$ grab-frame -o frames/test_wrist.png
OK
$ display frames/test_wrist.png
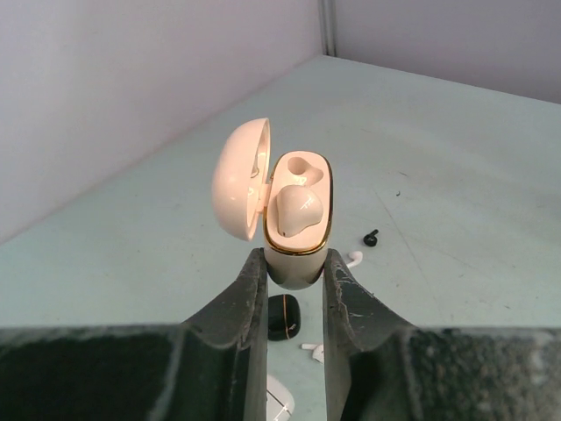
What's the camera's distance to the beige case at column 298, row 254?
Approx. 4.5 inches.
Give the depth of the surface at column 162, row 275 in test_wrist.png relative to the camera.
Approx. 20.3 inches.
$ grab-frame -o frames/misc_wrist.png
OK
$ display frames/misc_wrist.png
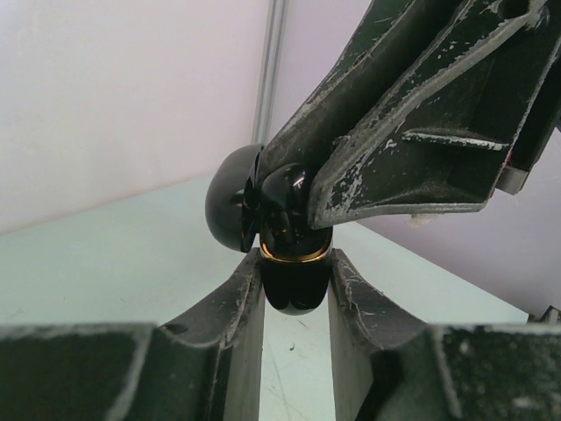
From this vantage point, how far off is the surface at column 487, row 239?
Approx. 27.1 inches.
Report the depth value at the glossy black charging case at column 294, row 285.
Approx. 4.6 inches.
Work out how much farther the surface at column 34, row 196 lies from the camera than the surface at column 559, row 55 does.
Approx. 19.9 inches.
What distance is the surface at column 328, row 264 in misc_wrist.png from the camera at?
Approx. 4.7 inches.
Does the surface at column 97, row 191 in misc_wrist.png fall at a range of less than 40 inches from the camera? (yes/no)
Yes.
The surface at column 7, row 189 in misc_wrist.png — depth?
Approx. 23.4 inches.
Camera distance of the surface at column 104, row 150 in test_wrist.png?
Approx. 27.1 inches.
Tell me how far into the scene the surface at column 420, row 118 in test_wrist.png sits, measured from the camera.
Approx. 26.8 inches.
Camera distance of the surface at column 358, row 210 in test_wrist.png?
Approx. 21.1 inches.
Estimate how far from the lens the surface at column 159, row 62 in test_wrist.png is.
Approx. 27.3 inches.
